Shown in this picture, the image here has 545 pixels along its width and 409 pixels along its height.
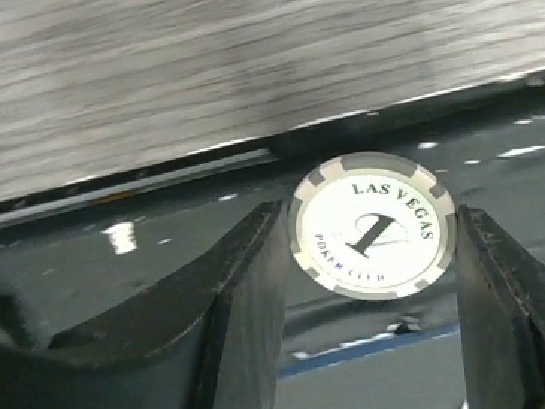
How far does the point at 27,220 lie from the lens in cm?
17.4

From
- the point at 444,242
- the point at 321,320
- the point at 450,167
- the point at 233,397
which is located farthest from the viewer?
the point at 321,320

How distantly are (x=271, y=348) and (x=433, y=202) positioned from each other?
4.8 cm

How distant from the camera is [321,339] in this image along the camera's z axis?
0.190 metres

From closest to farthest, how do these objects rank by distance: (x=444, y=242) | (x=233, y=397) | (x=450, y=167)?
(x=233, y=397)
(x=444, y=242)
(x=450, y=167)

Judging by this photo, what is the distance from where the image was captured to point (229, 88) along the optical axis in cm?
15.4

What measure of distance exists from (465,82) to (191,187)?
7.3 centimetres

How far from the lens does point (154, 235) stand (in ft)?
0.568

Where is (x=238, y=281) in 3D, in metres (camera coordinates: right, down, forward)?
(-0.005, 0.011, 0.100)

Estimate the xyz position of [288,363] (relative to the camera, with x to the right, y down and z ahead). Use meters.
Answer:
(0.006, 0.046, 0.194)

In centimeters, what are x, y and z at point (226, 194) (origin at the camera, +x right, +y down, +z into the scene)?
(-1.1, -0.3, 16.7)

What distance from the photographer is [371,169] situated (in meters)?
0.140

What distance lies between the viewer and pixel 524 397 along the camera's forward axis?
64 millimetres

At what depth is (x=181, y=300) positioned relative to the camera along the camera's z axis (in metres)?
0.094

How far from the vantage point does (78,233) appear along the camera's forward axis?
173 mm

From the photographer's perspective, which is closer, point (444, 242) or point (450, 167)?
point (444, 242)

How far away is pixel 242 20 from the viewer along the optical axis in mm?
146

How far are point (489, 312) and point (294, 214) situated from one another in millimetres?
68

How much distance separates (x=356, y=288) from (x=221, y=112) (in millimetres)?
52

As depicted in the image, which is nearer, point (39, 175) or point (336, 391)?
point (39, 175)

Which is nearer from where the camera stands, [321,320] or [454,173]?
[454,173]

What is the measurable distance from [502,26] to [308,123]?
5.3 centimetres

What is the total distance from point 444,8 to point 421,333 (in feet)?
0.313
